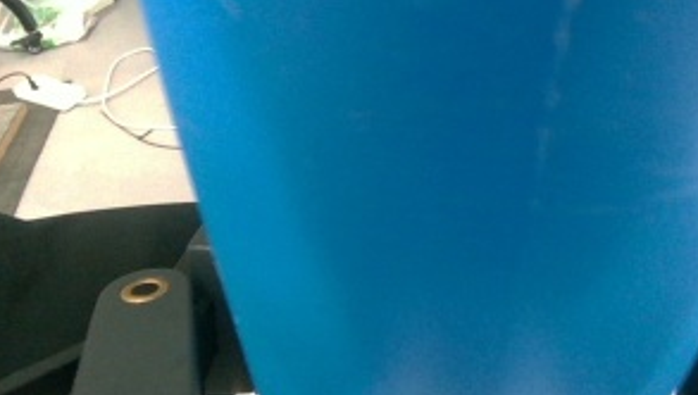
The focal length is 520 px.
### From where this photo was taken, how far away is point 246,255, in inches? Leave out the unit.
2.3

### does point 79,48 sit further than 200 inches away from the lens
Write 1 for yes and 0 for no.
0

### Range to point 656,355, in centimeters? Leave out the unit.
6.2

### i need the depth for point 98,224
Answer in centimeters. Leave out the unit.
44.8

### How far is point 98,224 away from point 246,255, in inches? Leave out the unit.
17.3

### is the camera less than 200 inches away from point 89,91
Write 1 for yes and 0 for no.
1

